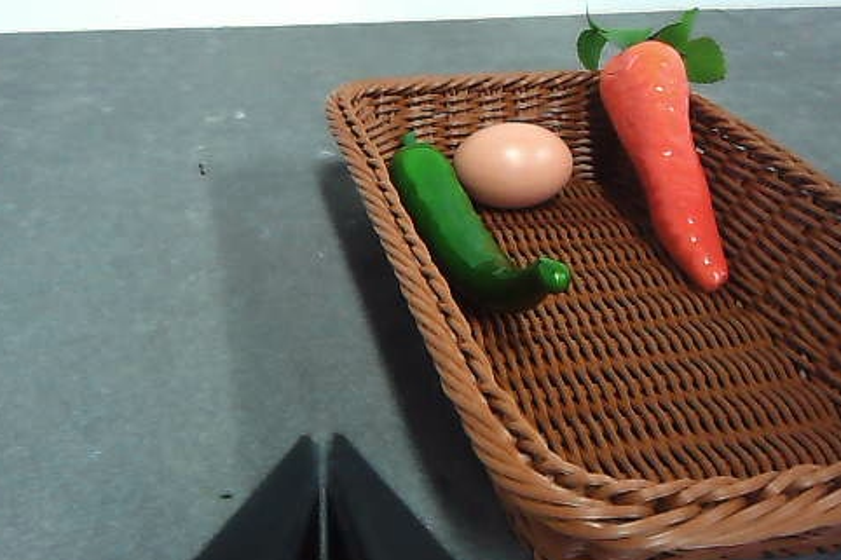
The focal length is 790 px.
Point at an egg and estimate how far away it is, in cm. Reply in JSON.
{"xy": [515, 164], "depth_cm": 38.7}
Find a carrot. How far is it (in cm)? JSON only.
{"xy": [663, 152], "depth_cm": 37.5}
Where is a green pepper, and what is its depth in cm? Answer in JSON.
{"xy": [459, 224], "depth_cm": 34.5}
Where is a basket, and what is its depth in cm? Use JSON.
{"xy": [660, 510], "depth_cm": 18.6}
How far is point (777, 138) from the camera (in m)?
0.525
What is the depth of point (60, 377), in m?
0.315
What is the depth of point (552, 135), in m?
0.400
